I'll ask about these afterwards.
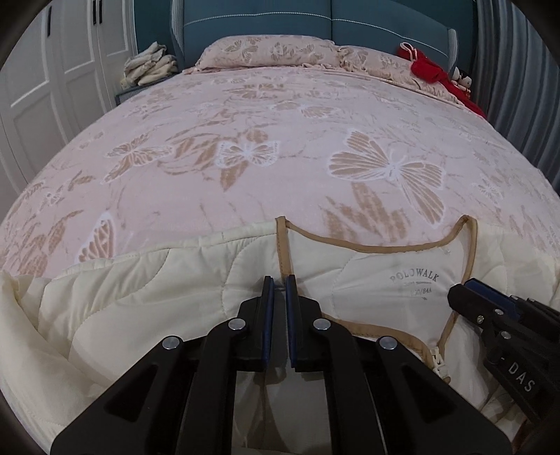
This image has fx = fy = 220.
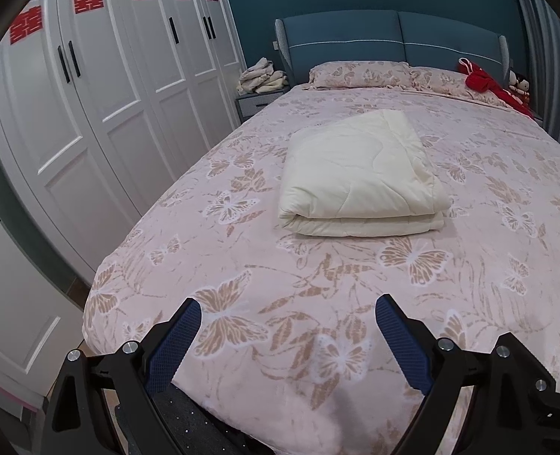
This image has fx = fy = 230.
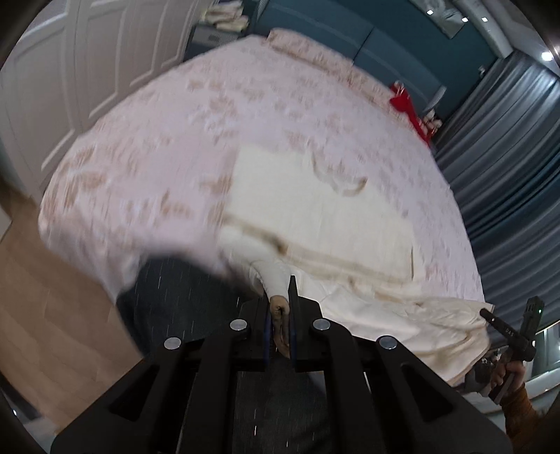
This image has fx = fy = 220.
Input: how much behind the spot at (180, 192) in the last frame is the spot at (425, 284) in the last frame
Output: 174 millimetres.
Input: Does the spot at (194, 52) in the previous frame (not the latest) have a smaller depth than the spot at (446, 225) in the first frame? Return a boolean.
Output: False
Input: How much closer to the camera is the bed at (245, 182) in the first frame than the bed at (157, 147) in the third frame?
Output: 193 millimetres.
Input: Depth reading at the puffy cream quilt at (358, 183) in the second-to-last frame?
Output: 292 millimetres.
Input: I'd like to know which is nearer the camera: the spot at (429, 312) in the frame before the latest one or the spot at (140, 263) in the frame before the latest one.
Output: The spot at (429, 312) in the frame before the latest one.
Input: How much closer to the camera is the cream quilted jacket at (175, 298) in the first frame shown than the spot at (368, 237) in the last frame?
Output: 355 millimetres.
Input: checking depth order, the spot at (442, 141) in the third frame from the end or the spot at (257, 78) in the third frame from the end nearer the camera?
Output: The spot at (442, 141) in the third frame from the end.
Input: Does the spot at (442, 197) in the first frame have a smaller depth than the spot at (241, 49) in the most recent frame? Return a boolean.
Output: True
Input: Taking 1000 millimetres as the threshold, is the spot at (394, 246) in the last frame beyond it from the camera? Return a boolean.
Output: False
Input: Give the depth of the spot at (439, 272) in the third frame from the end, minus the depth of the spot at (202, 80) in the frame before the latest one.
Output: -1253 millimetres.
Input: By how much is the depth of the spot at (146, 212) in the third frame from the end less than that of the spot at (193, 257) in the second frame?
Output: 224 millimetres.
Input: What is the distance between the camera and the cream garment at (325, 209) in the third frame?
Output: 448 millimetres.
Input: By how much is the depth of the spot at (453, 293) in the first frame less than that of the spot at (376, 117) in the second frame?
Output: 280 millimetres.
